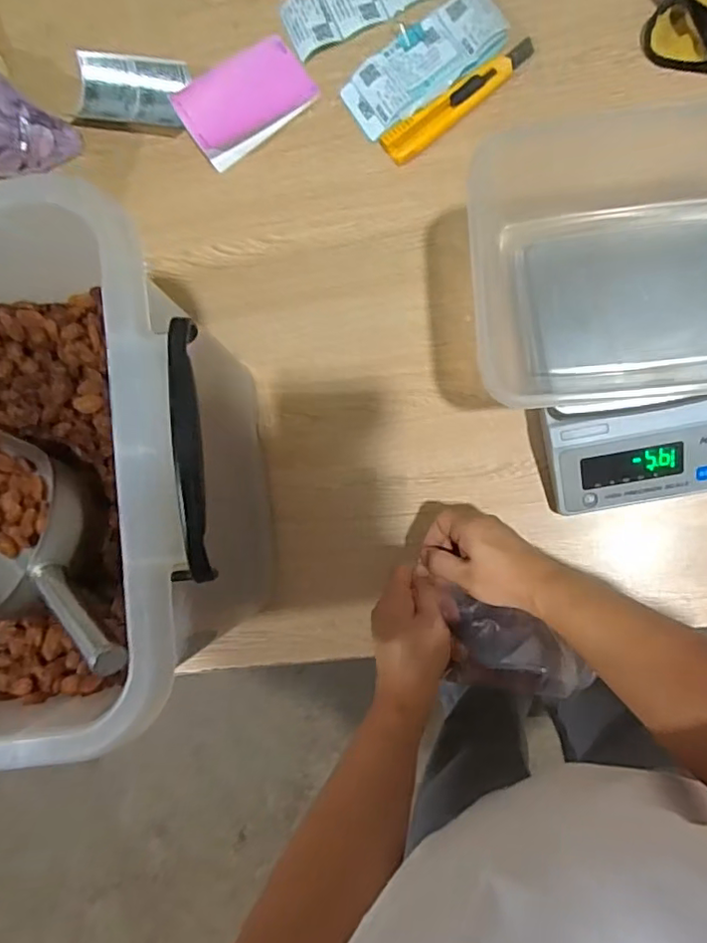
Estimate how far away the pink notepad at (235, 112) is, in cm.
57.0
